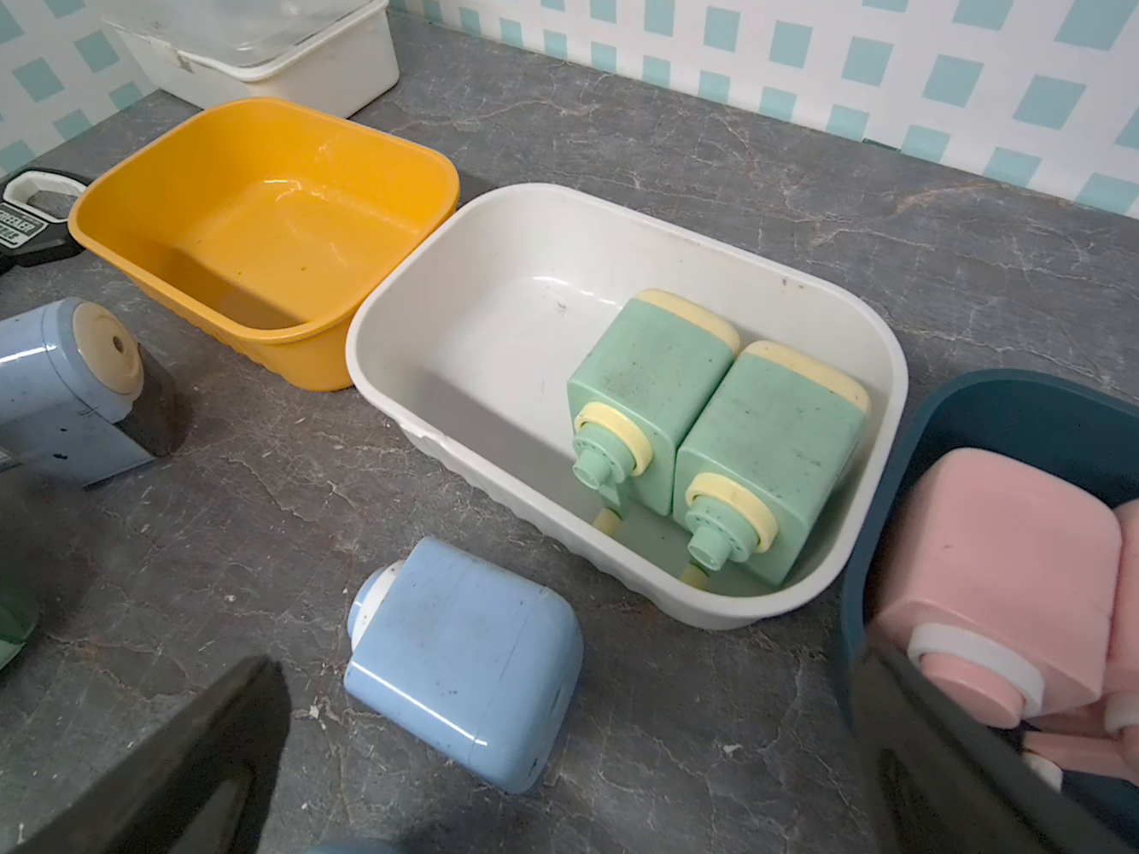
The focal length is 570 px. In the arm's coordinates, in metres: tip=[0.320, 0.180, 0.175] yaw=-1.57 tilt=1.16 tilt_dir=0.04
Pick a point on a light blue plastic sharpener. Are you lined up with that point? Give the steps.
Light blue plastic sharpener: at (464, 636)
Spot straight below the gripper: (598, 809)
Error right in the image ≈ -0.040 m
Error up in the image ≈ 0.036 m
Image right, in the arm's axes = (cos(yaw), sin(yaw)) = (cos(-1.57), sin(-1.57)) = (0.001, -1.000)
Image up, in the arm's axes = (-sin(yaw), cos(yaw)) = (1.000, 0.001)
Move = error right × image right + error up × image up = -0.040 × (0.001, -1.000) + 0.036 × (1.000, 0.001) = (0.036, 0.040) m
Target = tip + move = (0.320, 0.180) + (0.036, 0.040) = (0.356, 0.220) m
Distance to move = √(0.036² + 0.040²) = 0.054 m
Lined up (within 0.02 m)? 0.054 ≥ 0.02, so no
